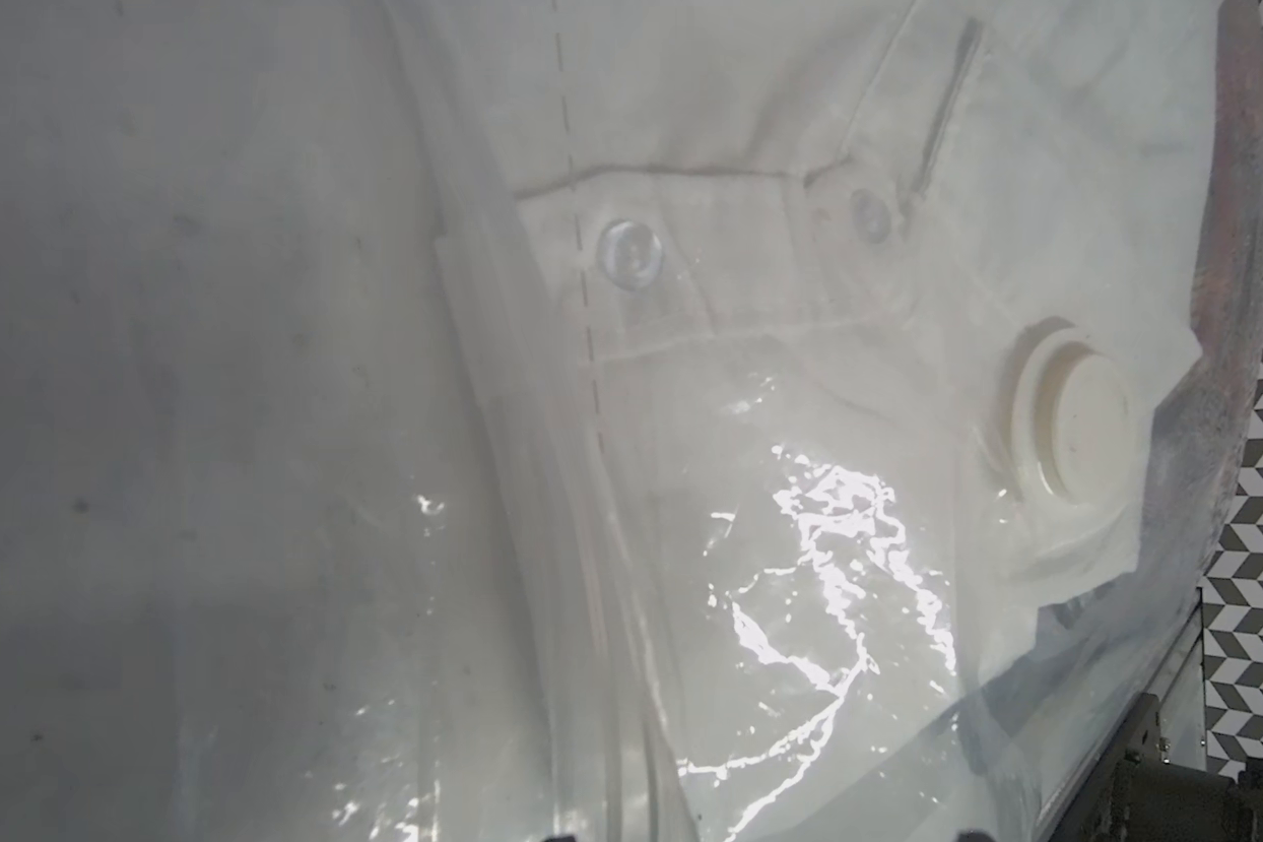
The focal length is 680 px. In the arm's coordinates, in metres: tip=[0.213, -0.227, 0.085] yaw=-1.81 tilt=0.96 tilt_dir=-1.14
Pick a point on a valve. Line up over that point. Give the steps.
Valve: pixel (1071, 421)
Going straight down, the gripper lands at: (484, 724)
Offset right in the image ≈ 0.142 m
Offset up in the image ≈ 0.058 m
Image right, in the arm's axes = (cos(yaw), sin(yaw)) = (cos(-1.81), sin(-1.81)) = (-0.237, -0.972)
Image up, in the arm's axes = (-sin(yaw), cos(yaw)) = (0.972, -0.237)
Move = offset right × image right + offset up × image up = 0.142 × (-0.237, -0.972) + 0.058 × (0.972, -0.237) = (0.023, -0.152) m
Goal = tip + move = (0.213, -0.227) + (0.023, -0.152) = (0.236, -0.379) m
Distance to move = √(0.023² + (-0.152)²) = 0.154 m
Lined up before the move (within 0.02 m)? 0.154 ≥ 0.02, so no
